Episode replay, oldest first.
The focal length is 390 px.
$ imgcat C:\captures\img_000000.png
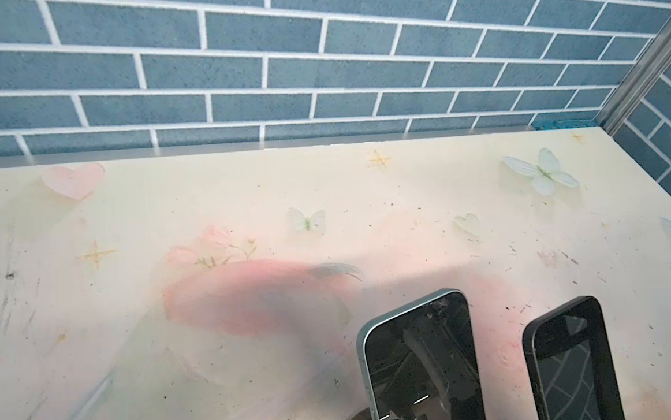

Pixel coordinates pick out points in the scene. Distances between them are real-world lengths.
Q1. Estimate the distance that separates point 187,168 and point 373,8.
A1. 26.0 centimetres

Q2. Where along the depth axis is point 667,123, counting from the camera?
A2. 63.8 centimetres

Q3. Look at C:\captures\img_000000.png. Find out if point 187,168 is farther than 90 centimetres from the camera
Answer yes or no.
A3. no

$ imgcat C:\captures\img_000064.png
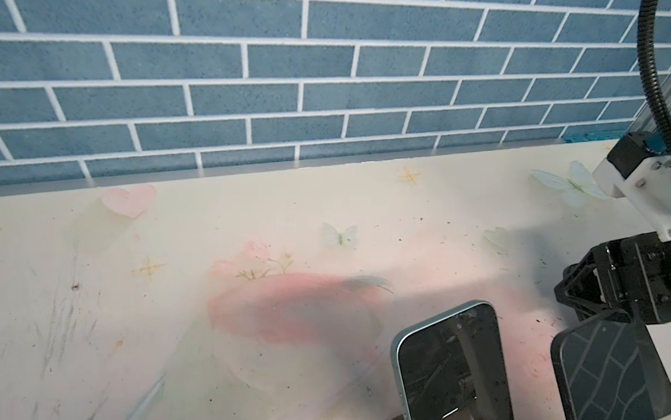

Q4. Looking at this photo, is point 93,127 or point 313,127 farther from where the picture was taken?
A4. point 313,127

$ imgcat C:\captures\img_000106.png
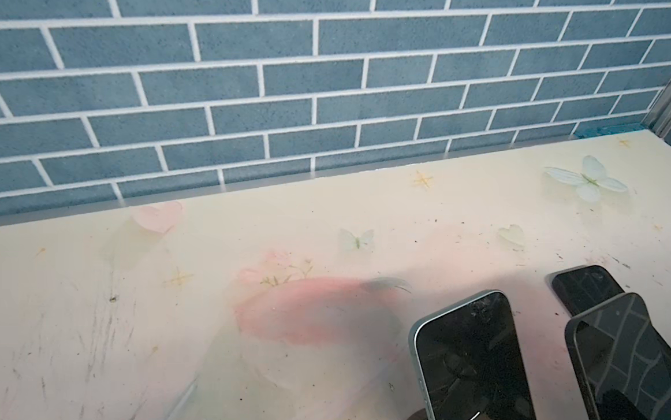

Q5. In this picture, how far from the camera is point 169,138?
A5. 48.1 centimetres

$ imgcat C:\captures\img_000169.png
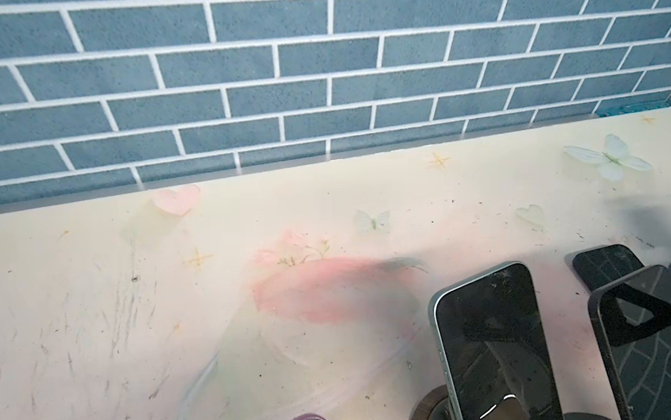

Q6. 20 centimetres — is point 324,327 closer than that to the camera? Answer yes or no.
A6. no

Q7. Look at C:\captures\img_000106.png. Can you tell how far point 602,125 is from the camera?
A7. 68.0 centimetres

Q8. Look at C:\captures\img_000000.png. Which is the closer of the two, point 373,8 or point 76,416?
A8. point 76,416

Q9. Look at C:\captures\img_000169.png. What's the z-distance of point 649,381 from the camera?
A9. 21.8 centimetres

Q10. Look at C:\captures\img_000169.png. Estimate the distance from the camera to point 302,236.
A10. 43.8 centimetres

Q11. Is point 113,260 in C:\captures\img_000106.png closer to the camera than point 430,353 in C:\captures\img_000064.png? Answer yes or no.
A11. no

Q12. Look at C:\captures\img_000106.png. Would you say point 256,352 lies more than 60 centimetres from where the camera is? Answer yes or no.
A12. no

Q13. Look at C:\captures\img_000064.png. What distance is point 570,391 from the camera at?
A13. 21.3 centimetres

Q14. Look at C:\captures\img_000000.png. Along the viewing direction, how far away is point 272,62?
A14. 45.8 centimetres

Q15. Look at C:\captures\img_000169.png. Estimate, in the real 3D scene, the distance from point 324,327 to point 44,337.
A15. 25.0 centimetres

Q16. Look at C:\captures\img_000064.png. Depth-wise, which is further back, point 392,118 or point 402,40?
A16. point 392,118

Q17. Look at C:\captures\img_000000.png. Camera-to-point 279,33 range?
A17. 43.8 centimetres

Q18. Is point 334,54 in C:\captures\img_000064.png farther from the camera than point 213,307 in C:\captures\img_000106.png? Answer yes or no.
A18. yes

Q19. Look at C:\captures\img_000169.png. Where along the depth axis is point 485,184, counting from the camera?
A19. 50.3 centimetres

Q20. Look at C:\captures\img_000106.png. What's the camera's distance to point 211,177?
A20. 53.0 centimetres

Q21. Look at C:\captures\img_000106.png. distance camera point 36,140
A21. 44.3 centimetres

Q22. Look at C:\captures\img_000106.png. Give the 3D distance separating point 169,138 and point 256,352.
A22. 26.7 centimetres

